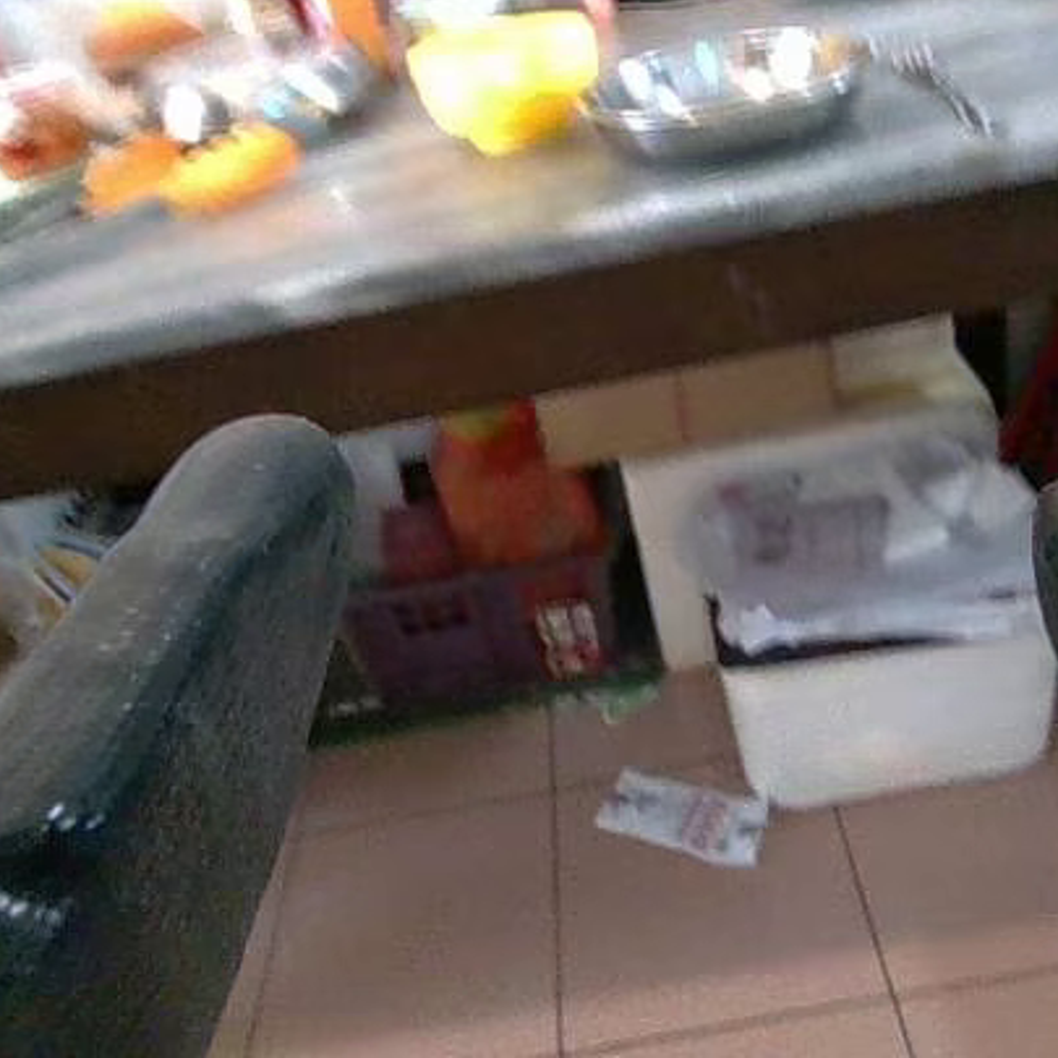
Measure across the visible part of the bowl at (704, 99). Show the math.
Real size ≈ 13.1 cm
Edge pixels: (591, 121), (860, 70)
Apparent size = sqrt((860 - 591)^2 + (121 - 70)^2) = 274 px
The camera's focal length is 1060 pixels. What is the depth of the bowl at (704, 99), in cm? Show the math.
Distance from the camera = focal length * real size / apparent size = 1060 * 13.1 / 274 = 50.7 cm
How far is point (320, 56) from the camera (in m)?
0.71
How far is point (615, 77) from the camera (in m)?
0.57
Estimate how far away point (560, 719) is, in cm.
120.1
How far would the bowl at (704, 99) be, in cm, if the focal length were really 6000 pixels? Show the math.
Distance from the camera = focal length * real size / apparent size = 6000 * 13.1 / 274 = 286.9 cm
